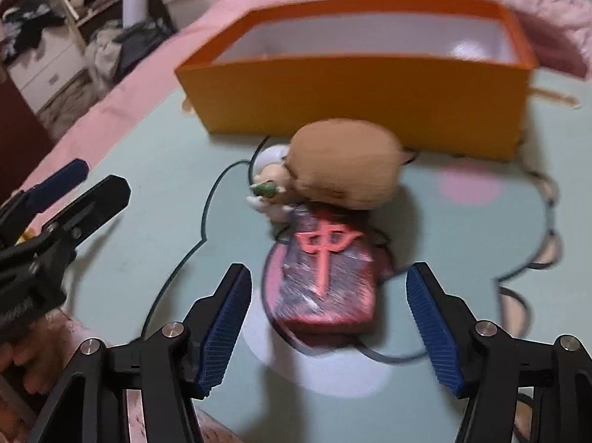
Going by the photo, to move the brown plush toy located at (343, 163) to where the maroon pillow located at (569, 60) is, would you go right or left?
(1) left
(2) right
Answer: (2) right
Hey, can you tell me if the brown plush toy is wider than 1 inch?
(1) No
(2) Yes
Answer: (2) Yes
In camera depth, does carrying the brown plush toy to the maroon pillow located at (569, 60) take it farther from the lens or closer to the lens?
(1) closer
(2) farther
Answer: (2) farther
